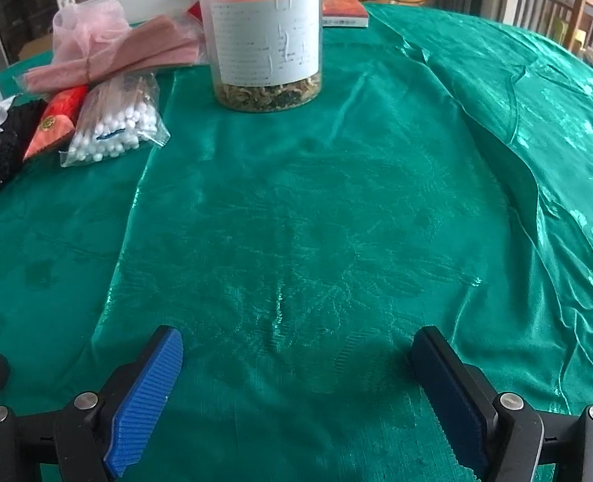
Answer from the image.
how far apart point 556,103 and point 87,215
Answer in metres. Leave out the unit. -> 0.416
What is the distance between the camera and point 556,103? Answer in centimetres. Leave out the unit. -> 25.7
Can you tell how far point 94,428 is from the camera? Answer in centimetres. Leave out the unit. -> 5.9
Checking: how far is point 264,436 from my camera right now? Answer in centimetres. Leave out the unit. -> 9.8
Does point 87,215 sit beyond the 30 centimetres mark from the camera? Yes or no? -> no
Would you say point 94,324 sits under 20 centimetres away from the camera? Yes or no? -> yes
